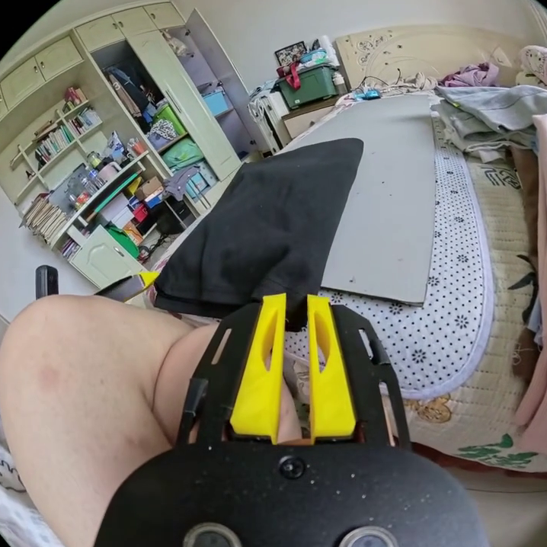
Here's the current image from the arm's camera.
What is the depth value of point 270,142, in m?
2.367 m
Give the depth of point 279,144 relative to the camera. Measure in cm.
233.5 cm
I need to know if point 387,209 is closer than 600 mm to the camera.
yes
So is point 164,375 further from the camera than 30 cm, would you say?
no
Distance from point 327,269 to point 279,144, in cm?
259.4 cm
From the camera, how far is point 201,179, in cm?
266.4 cm
